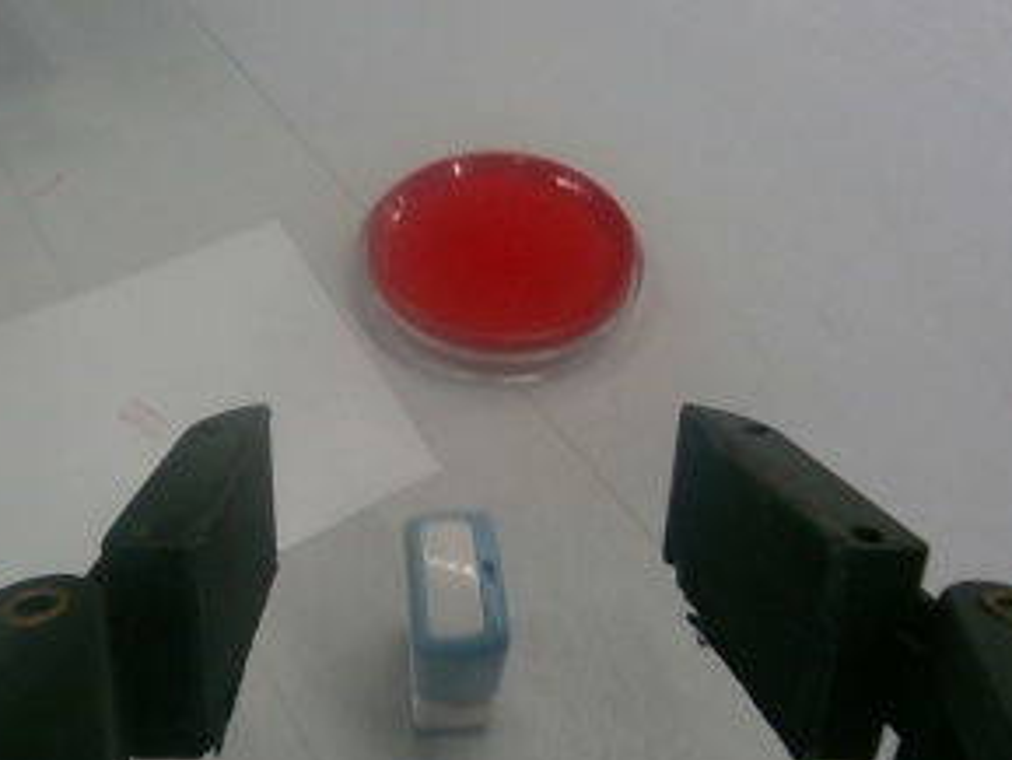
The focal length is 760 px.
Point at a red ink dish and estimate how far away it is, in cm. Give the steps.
Position in the image: (502, 239)
Edge pixels: (369, 264), (639, 264)
Size in the image = 639 − 369 = 270 px
True size ≈ 7.4 cm
Distance = focal length × true size ÷ size in the image = 760 × 7.4 ÷ 270 = 20.8 cm
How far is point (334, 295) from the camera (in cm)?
22.4
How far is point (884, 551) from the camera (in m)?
0.069
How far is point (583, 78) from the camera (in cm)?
27.9
